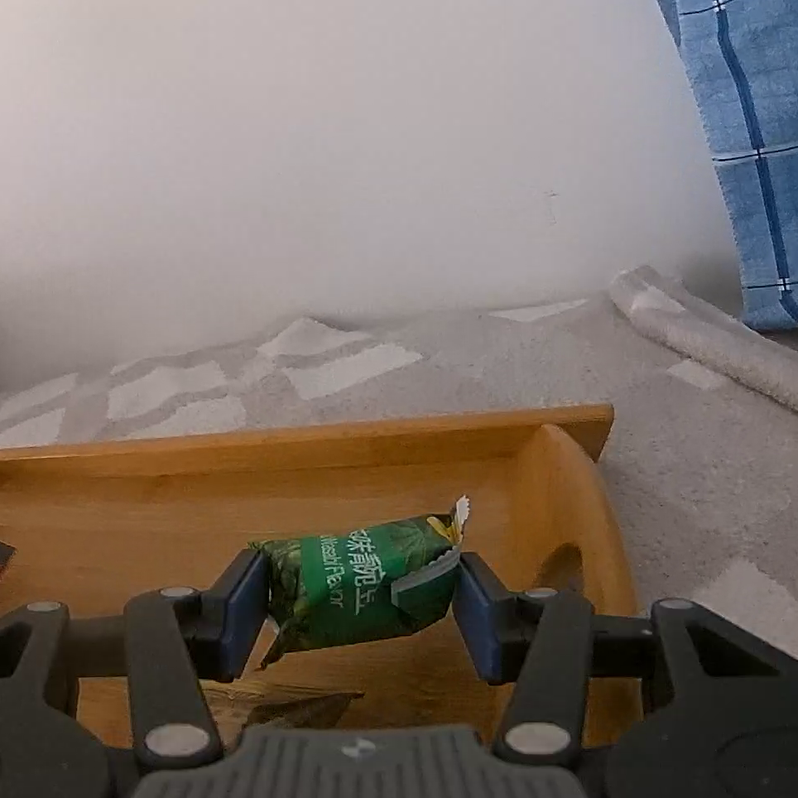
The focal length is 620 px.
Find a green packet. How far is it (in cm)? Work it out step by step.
Pixel: (374, 583)
Endpoints: (354, 531), (377, 639)
Apparent size = sqrt((377 - 354)^2 + (639 - 531)^2) = 110 px
True size: about 2.4 cm
Distance = focal length * true size / apparent size = 620 * 2.4 / 110 = 13.5 cm
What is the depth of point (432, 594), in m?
0.13
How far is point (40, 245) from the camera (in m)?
0.54
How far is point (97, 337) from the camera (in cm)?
58.1
